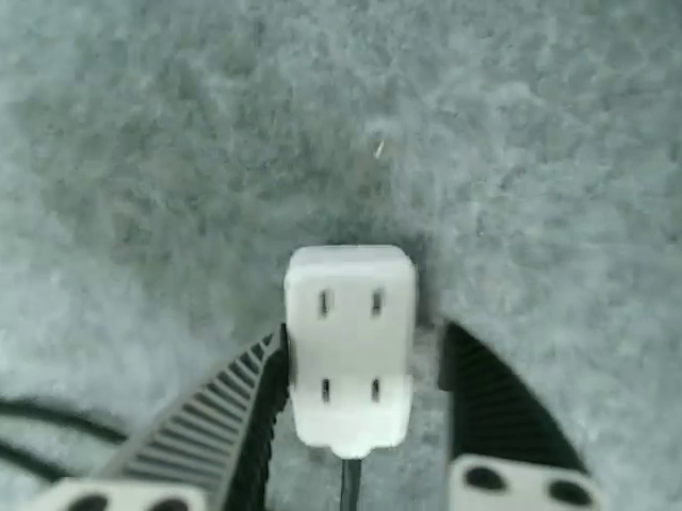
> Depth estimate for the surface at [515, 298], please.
In camera coordinates, the surface at [515, 298] has a depth of 0.133 meters.
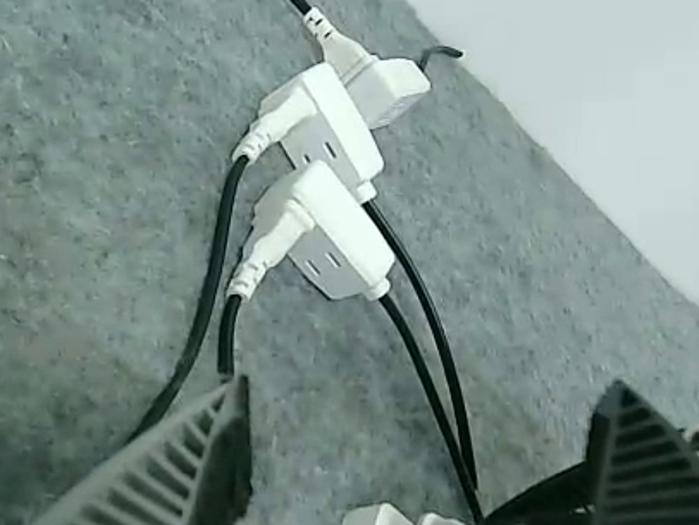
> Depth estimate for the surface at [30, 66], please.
In camera coordinates, the surface at [30, 66] has a depth of 0.233 meters.
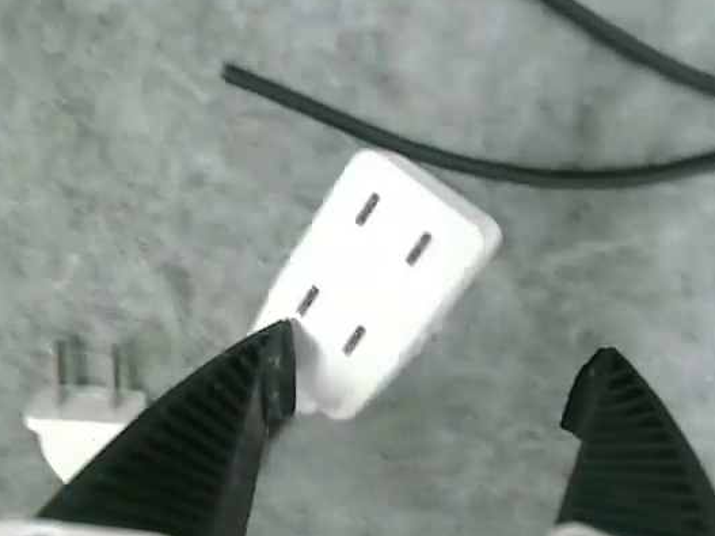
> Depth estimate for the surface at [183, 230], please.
In camera coordinates, the surface at [183, 230] has a depth of 0.130 meters.
